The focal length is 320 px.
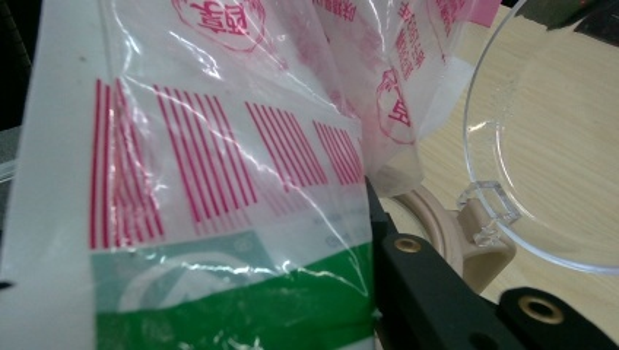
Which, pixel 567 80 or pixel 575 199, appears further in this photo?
pixel 567 80

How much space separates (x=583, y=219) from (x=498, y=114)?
0.593ft

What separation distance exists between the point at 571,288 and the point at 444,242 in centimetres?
14.5

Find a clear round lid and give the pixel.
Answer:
(555,146)

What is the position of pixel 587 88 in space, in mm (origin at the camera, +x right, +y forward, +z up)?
(294, 333, 91)

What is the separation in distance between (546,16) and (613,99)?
1.061ft

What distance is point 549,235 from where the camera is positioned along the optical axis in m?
0.220

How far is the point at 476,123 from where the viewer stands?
116 millimetres

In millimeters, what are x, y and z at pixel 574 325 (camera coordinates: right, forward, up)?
(45, 54, -26)

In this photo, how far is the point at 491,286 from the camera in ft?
0.648

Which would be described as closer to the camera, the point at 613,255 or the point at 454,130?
the point at 613,255

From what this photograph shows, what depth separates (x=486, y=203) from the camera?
11.2cm

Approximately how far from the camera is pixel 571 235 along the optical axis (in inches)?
8.65

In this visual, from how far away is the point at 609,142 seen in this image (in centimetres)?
28.0

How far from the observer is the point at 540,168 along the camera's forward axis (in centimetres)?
26.0

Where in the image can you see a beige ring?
(446, 226)

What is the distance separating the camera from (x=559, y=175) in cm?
25.5

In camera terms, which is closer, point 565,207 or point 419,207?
point 419,207
